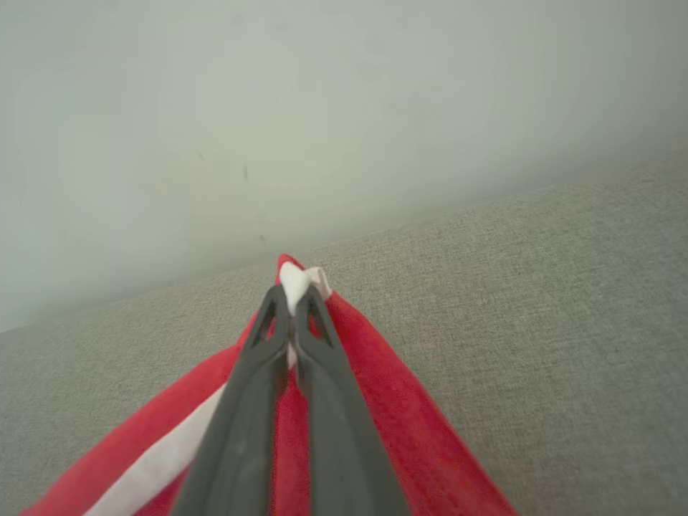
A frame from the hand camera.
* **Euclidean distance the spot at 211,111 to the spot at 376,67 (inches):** 6
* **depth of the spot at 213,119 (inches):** 12
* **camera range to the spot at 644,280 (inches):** 7
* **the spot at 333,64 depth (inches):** 11
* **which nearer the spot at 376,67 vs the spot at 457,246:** spot at 457,246
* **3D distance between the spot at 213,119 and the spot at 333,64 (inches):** 5
